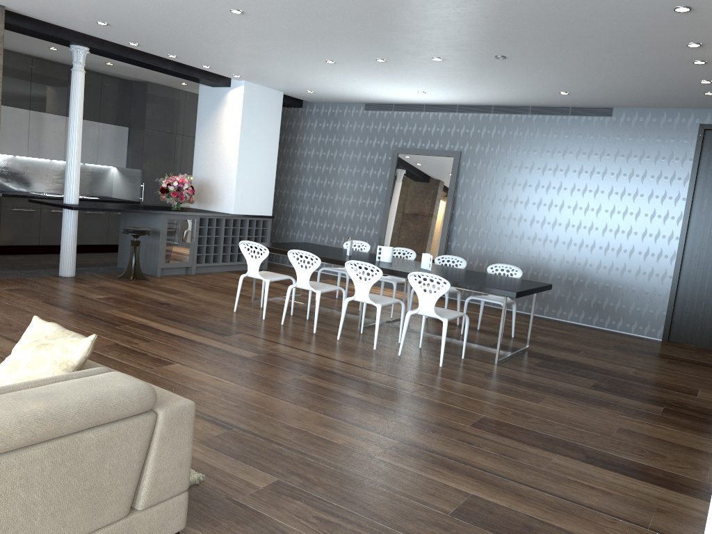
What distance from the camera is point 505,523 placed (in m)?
2.93

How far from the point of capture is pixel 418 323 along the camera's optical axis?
7450 millimetres

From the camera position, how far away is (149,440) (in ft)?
7.47

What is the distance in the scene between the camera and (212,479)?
304 centimetres

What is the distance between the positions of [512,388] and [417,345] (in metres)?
1.34

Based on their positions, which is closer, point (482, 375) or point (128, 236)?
point (482, 375)

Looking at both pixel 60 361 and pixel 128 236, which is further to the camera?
pixel 128 236

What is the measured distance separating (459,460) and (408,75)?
5409mm

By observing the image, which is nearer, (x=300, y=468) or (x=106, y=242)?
(x=300, y=468)

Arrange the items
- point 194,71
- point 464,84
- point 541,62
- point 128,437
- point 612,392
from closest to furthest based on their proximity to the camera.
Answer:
1. point 128,437
2. point 612,392
3. point 541,62
4. point 464,84
5. point 194,71

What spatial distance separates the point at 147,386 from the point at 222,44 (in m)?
5.78

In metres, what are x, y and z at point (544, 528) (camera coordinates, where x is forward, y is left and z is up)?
(2.92, -0.89, -1.24)

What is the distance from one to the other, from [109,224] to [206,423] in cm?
769

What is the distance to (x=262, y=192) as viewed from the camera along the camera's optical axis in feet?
33.5

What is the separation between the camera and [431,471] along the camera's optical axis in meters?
3.40

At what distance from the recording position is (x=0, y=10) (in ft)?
21.0

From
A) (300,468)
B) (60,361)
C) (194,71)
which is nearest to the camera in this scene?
(60,361)

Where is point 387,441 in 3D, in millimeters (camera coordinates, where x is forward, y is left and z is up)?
(3746, -192, -1062)

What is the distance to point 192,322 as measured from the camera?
20.5ft

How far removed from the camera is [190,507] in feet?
9.04

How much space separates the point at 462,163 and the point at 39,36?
19.5 ft

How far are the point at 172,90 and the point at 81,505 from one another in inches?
400

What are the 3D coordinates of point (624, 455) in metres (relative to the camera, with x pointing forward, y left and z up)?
(3.96, -1.73, -1.21)
